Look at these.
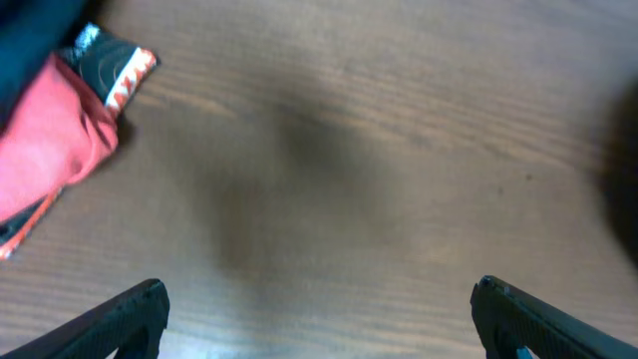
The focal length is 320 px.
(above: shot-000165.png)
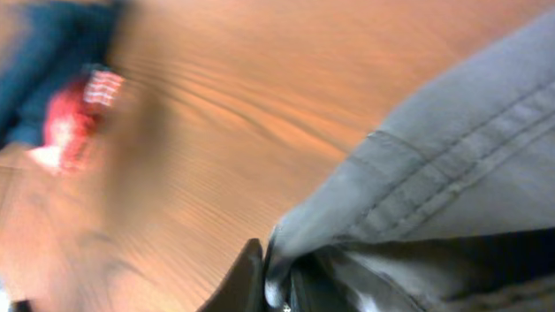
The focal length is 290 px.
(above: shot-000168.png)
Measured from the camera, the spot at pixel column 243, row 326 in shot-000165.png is 23.8 cm away.
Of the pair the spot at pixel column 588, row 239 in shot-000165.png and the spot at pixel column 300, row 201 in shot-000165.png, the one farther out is the spot at pixel column 588, row 239 in shot-000165.png.
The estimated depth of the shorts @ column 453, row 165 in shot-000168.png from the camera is 17.1 cm.
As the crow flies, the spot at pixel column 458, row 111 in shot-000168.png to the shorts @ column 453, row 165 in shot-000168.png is 3.5 cm.
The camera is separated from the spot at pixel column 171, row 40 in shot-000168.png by 43.6 cm.
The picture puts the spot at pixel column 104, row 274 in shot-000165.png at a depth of 23.1 cm.
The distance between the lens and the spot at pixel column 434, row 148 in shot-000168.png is 17.9 cm.
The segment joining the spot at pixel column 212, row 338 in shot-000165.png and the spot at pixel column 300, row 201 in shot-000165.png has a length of 12.1 cm.
